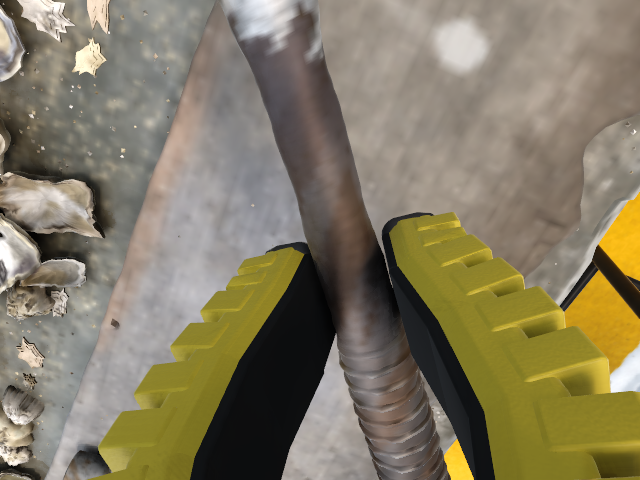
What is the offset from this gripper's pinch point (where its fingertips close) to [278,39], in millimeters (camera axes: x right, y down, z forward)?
(-19, -52, -36)

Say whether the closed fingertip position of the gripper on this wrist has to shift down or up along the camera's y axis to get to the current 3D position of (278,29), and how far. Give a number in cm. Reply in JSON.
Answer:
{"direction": "up", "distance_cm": 5.4}

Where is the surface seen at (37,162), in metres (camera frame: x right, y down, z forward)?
(-0.139, -0.038, 0.250)

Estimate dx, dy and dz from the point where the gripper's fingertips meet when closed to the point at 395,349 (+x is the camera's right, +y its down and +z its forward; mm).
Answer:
(10, 18, -3)

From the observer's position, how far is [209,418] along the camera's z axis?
0.289 ft

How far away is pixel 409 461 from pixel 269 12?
0.126m

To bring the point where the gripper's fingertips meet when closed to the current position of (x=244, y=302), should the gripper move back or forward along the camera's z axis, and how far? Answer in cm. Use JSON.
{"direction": "back", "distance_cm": 2.3}

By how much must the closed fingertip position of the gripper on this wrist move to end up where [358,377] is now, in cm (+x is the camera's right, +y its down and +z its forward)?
(0.0, 2.6, 0.0)

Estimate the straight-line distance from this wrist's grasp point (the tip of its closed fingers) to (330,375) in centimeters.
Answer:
11.9

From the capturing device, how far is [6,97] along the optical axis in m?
0.236

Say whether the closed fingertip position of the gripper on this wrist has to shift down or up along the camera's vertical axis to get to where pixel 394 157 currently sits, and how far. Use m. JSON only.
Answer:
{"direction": "up", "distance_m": 0.043}

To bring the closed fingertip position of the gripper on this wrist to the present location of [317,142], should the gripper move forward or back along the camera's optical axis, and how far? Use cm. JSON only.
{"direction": "back", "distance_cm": 2.7}

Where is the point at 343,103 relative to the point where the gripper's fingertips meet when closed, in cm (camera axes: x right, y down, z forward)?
(-0.2, -6.2, 4.7)

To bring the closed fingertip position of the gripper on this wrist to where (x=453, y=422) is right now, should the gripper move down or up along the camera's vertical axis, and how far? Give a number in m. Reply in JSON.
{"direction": "down", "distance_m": 0.023}

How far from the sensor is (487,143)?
190 mm

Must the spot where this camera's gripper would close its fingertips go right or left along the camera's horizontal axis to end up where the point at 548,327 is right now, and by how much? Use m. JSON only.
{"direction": "right", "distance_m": 0.027}

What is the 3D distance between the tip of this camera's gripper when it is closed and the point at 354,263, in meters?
0.016

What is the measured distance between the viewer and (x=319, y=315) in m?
0.133
